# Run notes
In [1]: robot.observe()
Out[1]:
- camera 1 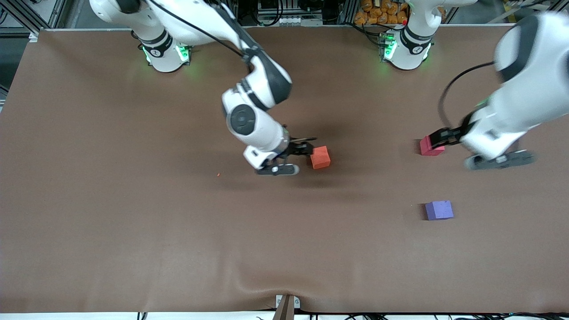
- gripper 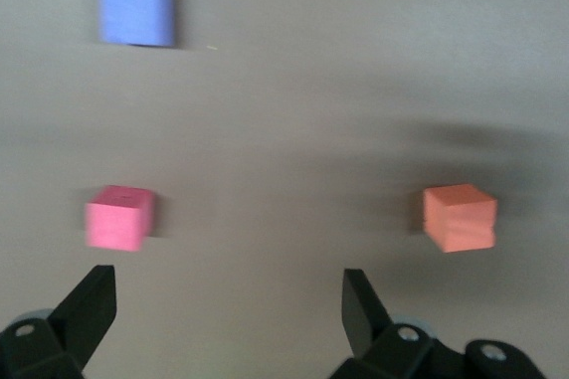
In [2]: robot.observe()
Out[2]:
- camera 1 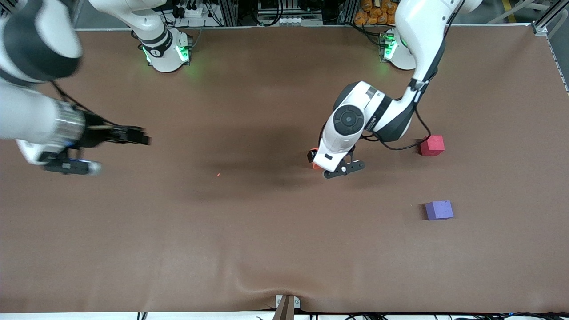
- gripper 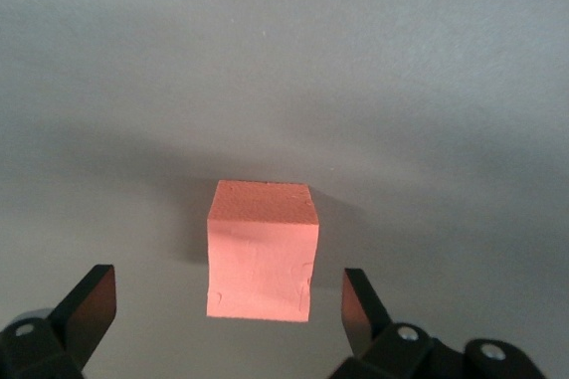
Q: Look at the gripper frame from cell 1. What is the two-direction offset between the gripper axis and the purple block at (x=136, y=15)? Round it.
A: left 0.11 metres and up 0.18 metres
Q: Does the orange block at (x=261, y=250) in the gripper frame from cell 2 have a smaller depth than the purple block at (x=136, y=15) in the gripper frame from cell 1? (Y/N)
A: Y
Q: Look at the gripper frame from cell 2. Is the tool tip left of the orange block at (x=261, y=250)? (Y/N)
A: Y
